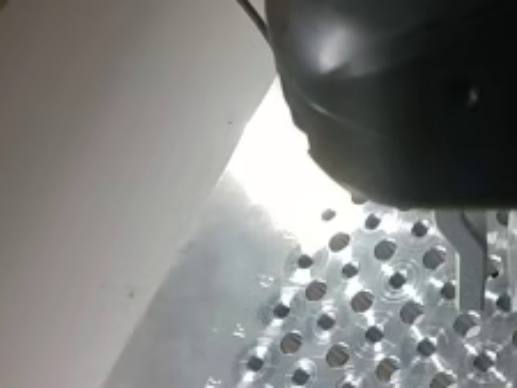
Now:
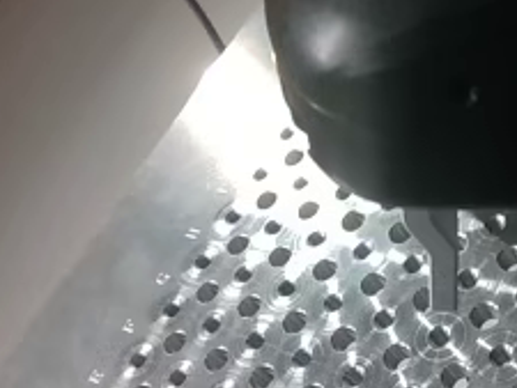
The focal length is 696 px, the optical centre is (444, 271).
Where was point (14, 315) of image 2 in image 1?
[41, 336]
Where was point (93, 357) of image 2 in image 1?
[205, 364]
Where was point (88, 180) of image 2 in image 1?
[101, 195]
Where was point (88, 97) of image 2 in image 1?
[92, 113]
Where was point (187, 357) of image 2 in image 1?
[305, 356]
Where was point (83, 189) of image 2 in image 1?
[97, 205]
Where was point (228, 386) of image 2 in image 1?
[354, 382]
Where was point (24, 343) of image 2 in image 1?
[130, 356]
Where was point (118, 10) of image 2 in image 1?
[113, 23]
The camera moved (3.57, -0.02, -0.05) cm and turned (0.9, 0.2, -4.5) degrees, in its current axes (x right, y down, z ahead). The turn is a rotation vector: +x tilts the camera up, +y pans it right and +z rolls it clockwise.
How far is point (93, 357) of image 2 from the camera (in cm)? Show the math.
Match in image 1: (205, 364)
Lens distortion: small
With the camera's turn undone = (205, 364) rotated by (-0.9, -0.2, 4.5) degrees = (195, 356)
Shift in x = 195 - 93 = 102 px
Pixels from centre = 195 - 444 = -249 px
Depth = (focal length * move right - pixels from centre * move ahead) / shift = (696 * 3.57 - (-249) * (-0.05)) / 102 = (2484.72 - 12.45) / 102 = 2472.27 / 102 = 24.2 cm
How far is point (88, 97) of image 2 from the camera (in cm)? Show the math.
Match in image 1: (92, 113)
Lens distortion: small
With the camera's turn undone = (92, 113) rotated by (-0.9, -0.2, 4.5) degrees = (103, 97)
Shift in x = 103 - 88 = 15 px
Pixels from centre = 103 - 444 = -341 px
Depth = (focal length * move right - pixels from centre * move ahead) / shift = (696 * 3.57 - (-341) * (-0.05)) / 15 = (2484.72 - 17.05) / 15 = 2467.67 / 15 = 164.5 cm
